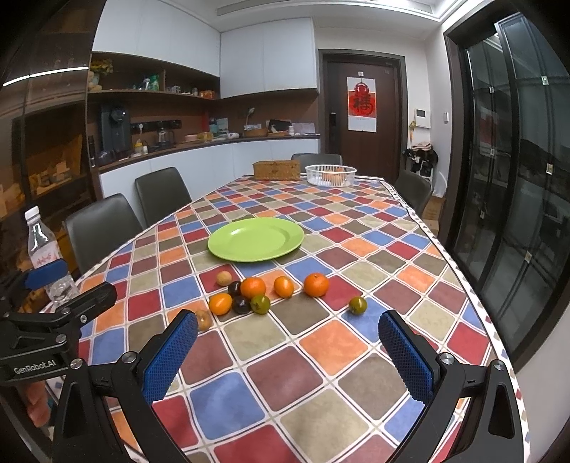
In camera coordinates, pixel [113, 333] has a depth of 249 millimeters.
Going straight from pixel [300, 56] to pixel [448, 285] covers 2246 millimeters.
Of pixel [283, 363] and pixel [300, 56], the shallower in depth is pixel [283, 363].
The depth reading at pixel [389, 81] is 1808 millimeters.
